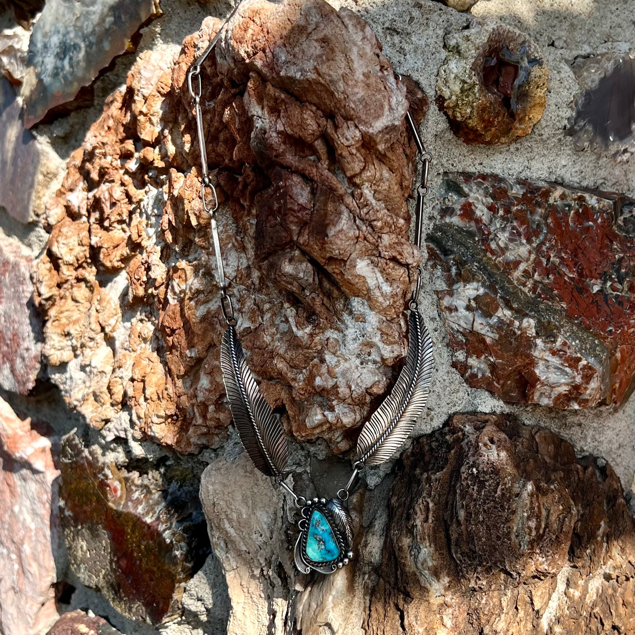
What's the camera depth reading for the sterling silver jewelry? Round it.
roughly 0.37 m
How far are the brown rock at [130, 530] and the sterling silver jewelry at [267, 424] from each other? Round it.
roughly 0.10 m
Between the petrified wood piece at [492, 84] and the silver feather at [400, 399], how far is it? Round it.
roughly 0.14 m
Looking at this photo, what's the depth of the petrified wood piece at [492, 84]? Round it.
roughly 0.37 m
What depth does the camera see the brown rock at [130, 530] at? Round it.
roughly 0.42 m
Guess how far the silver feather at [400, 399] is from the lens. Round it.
roughly 0.37 m
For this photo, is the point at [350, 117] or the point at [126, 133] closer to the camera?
the point at [350, 117]
